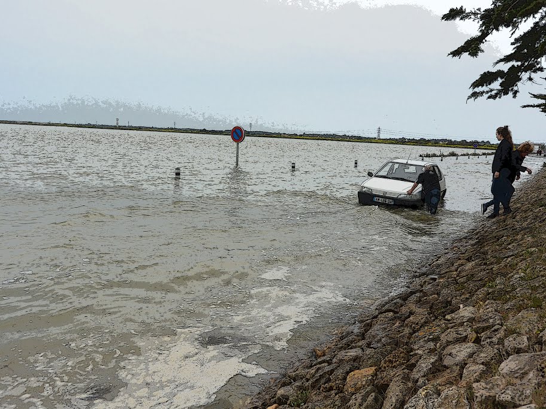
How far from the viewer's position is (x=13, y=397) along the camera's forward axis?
4.12m

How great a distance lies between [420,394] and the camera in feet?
10.1

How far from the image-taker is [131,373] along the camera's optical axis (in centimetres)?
465

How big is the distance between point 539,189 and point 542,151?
6464 centimetres

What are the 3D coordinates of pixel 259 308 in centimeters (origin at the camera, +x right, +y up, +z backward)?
(-20, -159, -662)

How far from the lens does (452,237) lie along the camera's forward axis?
12.1 metres

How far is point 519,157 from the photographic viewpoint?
10894 millimetres

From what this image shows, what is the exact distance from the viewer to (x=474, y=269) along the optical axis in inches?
278

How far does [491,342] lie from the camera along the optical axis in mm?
3604

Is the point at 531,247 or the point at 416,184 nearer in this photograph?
the point at 531,247

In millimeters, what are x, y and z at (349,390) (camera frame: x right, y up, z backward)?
(657, -1605, -3750)

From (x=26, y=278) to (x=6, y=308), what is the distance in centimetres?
131

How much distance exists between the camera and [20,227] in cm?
1082

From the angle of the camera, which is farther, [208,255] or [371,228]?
[371,228]

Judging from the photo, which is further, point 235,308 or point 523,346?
point 235,308

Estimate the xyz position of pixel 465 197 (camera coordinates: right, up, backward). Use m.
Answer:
(9.54, 0.33, -21.54)

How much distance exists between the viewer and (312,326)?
19.7ft

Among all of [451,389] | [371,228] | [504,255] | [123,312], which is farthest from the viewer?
[371,228]

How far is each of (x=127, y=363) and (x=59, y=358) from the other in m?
0.78

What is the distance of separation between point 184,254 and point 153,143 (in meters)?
66.4

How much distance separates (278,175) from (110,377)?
2512 cm

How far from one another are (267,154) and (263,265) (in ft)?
157

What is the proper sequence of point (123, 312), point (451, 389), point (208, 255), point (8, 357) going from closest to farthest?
point (451, 389) < point (8, 357) < point (123, 312) < point (208, 255)
